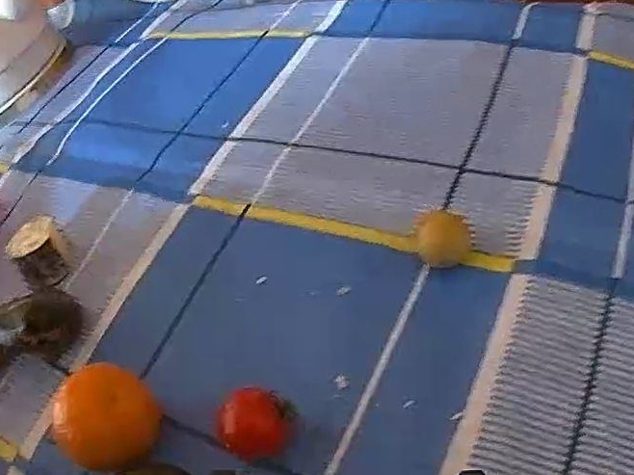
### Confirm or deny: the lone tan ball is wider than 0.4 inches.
yes

